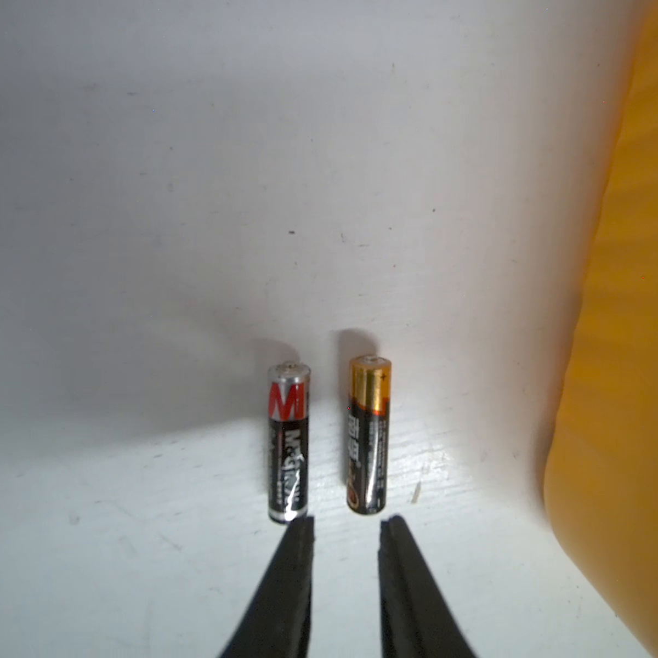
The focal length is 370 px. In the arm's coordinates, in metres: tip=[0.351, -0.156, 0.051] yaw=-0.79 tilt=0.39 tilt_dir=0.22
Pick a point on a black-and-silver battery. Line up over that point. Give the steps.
Black-and-silver battery: pixel (288, 450)
Where the gripper would land: (327, 459)
Error right in the picture ≈ -0.015 m
Error up in the picture ≈ 0.011 m
Picture right, in the arm's axes = (cos(yaw), sin(yaw)) = (cos(-0.79), sin(-0.79)) = (0.704, -0.710)
Picture up, in the arm's axes = (-sin(yaw), cos(yaw)) = (0.710, 0.704)
Move = error right × picture right + error up × picture up = -0.015 × (0.704, -0.710) + 0.011 × (0.710, 0.704) = (-0.003, 0.018) m
New position = tip + move = (0.351, -0.156) + (-0.003, 0.018) = (0.348, -0.138) m
Length of the move = √((-0.003)² + 0.018²) = 0.018 m
Lined up before moving (within 0.02 m)? 0.018 < 0.02, so yes
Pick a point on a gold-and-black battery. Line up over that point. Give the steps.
Gold-and-black battery: pixel (367, 436)
Where the gripper would land: (327, 459)
Error right in the picture ≈ 0.011 m
Error up in the picture ≈ 0.013 m
Picture right, in the arm's axes = (cos(yaw), sin(yaw)) = (cos(-0.79), sin(-0.79)) = (0.704, -0.710)
Picture up, in the arm's axes = (-sin(yaw), cos(yaw)) = (0.710, 0.704)
Move = error right × picture right + error up × picture up = 0.011 × (0.704, -0.710) + 0.013 × (0.710, 0.704) = (0.017, 0.001) m
New position = tip + move = (0.351, -0.156) + (0.017, 0.001) = (0.368, -0.155) m
Length of the move = √(0.017² + 0.001²) = 0.017 m
Lined up before moving (within 0.02 m)? 0.017 < 0.02, so yes
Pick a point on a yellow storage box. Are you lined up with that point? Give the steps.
Yellow storage box: pixel (654, 341)
Where the gripper would land: (327, 459)
Error right in the picture ≈ 0.084 m
Error up in the picture ≈ 0.045 m
Picture right, in the arm's axes = (cos(yaw), sin(yaw)) = (cos(-0.79), sin(-0.79)) = (0.704, -0.710)
Picture up, in the arm's axes = (-sin(yaw), cos(yaw)) = (0.710, 0.704)
Move = error right × picture right + error up × picture up = 0.084 × (0.704, -0.710) + 0.045 × (0.710, 0.704) = (0.091, -0.028) m
New position = tip + move = (0.351, -0.156) + (0.091, -0.028) = (0.442, -0.184) m
Length of the move = √(0.091² + (-0.028)²) = 0.095 m
Lined up (within 0.02 m)? 0.095 ≥ 0.02, so no
